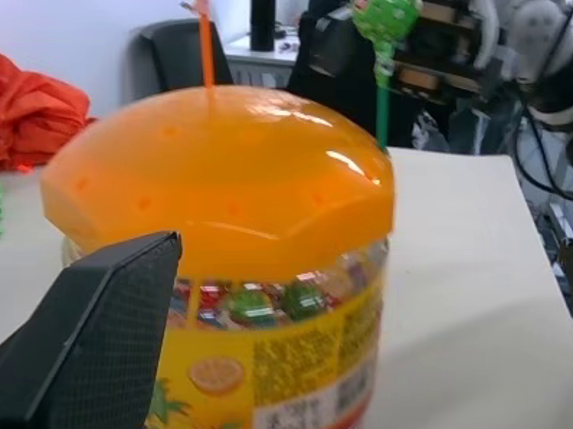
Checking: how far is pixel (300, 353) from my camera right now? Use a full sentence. In camera coordinates, pixel (300, 353) has a depth of 7.9in.
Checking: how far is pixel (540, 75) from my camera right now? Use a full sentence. In camera coordinates, pixel (540, 75) has a depth of 15.3in.
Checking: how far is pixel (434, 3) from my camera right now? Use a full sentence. In camera coordinates, pixel (434, 3) has a depth of 11.7in.
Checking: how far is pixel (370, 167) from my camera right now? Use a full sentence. In camera coordinates, pixel (370, 167) has a depth of 8.3in.
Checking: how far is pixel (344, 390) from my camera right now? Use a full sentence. In camera coordinates, pixel (344, 390) has a depth of 8.9in.
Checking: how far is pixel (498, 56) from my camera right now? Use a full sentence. In camera coordinates, pixel (498, 56) has a depth of 13.0in.
